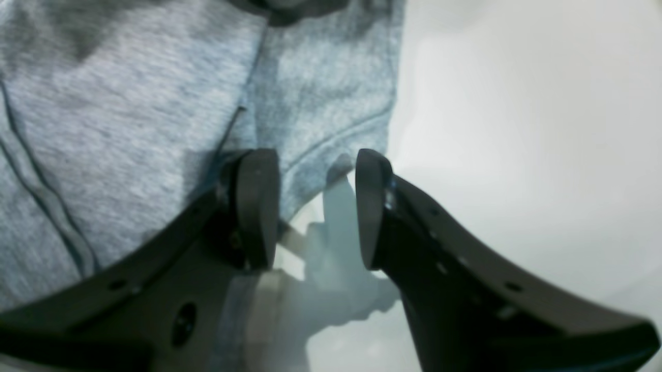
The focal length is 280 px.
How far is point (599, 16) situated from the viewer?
13.5 centimetres

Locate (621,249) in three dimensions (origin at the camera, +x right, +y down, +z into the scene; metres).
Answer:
(0.179, 0.039, 0.170)

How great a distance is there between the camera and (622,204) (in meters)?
0.162

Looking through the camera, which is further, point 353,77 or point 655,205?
point 655,205

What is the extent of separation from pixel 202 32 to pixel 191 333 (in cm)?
10.7

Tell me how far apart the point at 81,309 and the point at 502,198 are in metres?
0.171

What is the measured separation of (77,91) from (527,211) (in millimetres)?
219

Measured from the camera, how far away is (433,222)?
70 mm

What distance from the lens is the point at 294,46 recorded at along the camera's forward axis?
11.7 centimetres

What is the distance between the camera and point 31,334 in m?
0.038

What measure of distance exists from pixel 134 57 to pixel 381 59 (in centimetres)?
9.9

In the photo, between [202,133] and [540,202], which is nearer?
[202,133]

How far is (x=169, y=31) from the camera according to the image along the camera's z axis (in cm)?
11.0

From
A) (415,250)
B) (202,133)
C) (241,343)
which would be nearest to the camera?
(415,250)

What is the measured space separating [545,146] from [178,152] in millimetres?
176

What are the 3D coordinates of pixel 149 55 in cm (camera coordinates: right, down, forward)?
(-7.0, -5.2, 11.0)

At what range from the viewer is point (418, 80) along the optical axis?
13.1 centimetres

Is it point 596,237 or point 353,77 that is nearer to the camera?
point 353,77

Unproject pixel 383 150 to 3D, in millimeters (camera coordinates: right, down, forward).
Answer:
(26, -17, 132)

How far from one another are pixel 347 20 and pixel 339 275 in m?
0.120

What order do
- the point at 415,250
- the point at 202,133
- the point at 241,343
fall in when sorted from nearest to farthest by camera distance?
the point at 415,250 < the point at 202,133 < the point at 241,343

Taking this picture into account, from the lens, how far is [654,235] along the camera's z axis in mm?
171

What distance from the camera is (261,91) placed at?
0.392 ft
